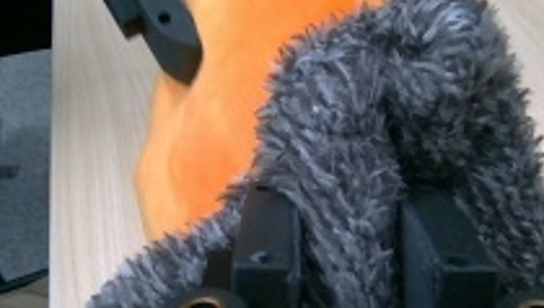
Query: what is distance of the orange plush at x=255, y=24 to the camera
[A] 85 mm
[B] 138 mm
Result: [B] 138 mm
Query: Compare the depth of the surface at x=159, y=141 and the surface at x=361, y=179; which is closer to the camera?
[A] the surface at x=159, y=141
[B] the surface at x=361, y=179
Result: [B] the surface at x=361, y=179
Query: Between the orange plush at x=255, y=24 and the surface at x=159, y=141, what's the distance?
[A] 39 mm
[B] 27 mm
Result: [A] 39 mm
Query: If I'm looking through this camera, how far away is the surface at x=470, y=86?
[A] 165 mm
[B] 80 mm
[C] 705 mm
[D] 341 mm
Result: [B] 80 mm
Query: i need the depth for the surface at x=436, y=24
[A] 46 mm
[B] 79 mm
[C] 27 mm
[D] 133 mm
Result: [B] 79 mm
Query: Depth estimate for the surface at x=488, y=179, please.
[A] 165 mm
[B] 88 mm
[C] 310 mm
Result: [B] 88 mm
